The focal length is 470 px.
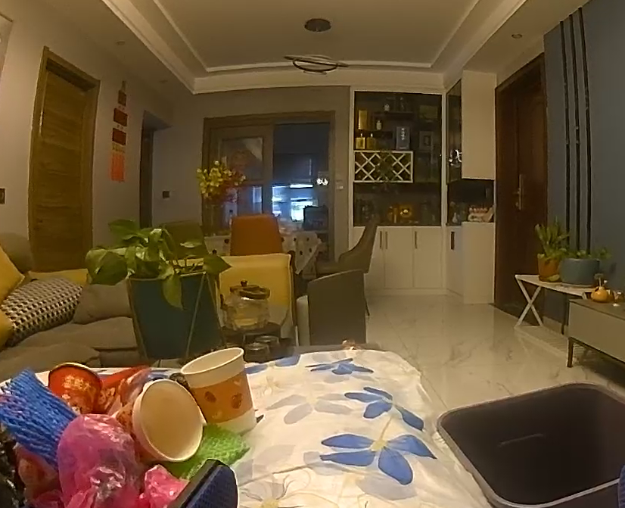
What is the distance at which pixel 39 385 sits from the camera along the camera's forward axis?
380 millimetres

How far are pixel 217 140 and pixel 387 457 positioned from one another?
17.244 ft

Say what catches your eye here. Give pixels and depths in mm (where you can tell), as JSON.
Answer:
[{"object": "dark glass door", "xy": [298, 165]}, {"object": "floor", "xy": [503, 356], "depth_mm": 2569}]

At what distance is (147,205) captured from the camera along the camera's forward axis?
506.6 centimetres

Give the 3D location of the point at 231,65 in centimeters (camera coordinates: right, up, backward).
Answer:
(-96.1, 205.8, -481.1)

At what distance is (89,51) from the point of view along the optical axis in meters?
3.24

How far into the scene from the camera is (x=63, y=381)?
0.44 m

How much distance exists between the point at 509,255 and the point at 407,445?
4.09 metres

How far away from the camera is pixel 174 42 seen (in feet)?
12.98

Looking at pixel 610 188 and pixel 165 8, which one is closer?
pixel 610 188

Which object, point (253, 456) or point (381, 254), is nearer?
point (253, 456)

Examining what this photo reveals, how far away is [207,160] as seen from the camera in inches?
207.99

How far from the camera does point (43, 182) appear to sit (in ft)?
9.35

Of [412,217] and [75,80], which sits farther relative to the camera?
[412,217]

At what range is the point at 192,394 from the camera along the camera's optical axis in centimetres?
45.1

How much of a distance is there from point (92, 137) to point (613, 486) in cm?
401.2

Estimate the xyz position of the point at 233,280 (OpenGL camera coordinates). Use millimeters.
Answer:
(-403, -124, -2364)

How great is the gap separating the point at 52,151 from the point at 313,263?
2.40 meters
